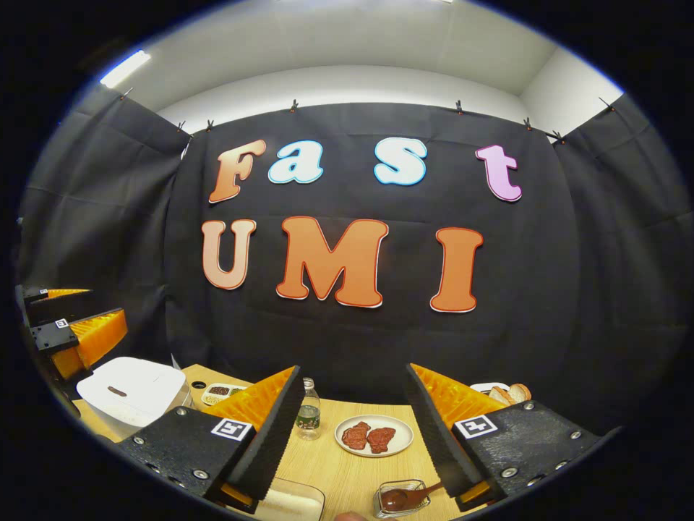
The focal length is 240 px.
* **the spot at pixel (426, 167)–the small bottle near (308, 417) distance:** 94.8 centimeters
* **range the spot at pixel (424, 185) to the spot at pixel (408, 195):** 7.7 centimeters
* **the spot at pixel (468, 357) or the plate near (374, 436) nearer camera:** The plate near (374, 436)
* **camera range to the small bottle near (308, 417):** 41.1 centimeters
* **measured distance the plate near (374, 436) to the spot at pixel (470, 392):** 56.2 centimeters
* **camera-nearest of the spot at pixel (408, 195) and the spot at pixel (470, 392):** The spot at pixel (470, 392)
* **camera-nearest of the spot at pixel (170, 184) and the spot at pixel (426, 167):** The spot at pixel (426, 167)
